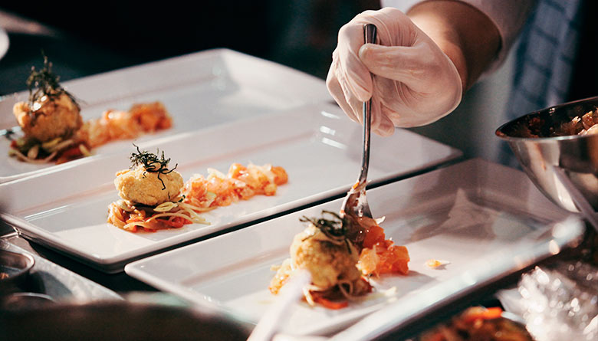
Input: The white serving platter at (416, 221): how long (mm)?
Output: I'd guess 350 millimeters.
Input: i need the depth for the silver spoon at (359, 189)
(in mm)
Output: Roughly 828 millimeters from the viewpoint.
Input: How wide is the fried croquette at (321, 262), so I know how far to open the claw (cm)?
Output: Around 5.0 centimeters, I'd say.
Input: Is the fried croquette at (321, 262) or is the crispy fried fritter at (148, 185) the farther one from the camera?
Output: Looks like the crispy fried fritter.
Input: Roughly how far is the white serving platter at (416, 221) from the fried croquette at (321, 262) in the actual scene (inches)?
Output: 6.1 inches or so.
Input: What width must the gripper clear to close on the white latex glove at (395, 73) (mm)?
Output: The white latex glove at (395, 73): about 96 millimeters.
